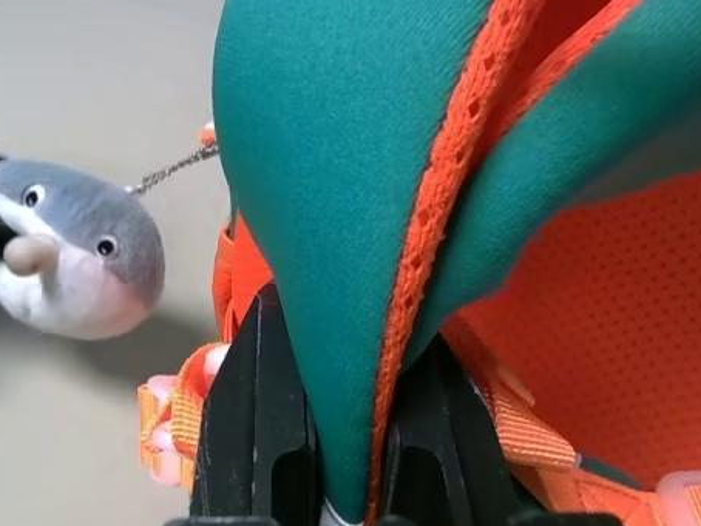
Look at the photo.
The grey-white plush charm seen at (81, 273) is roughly 0.057 m across.
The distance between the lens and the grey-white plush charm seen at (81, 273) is 0.222 m.
